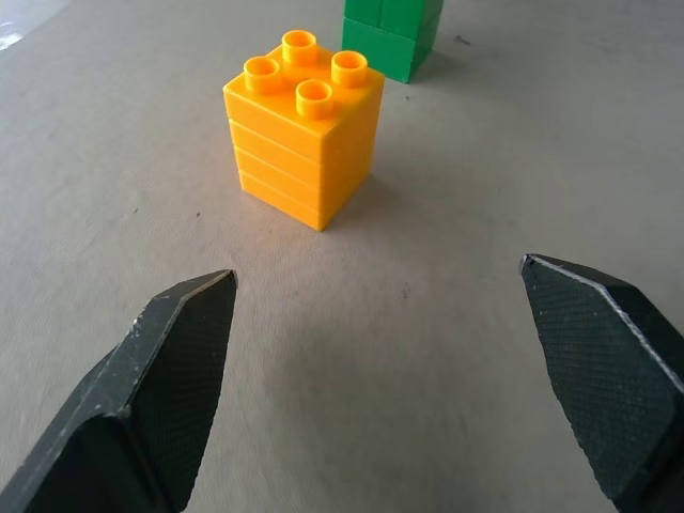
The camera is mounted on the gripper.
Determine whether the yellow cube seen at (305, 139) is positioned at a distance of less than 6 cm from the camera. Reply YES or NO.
NO
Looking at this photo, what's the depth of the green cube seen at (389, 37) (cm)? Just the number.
16.7
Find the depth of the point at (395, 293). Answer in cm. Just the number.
12.2
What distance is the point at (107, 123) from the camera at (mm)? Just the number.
154
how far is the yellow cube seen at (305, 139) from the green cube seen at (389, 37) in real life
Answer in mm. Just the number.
85
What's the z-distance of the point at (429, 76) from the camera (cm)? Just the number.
17.7
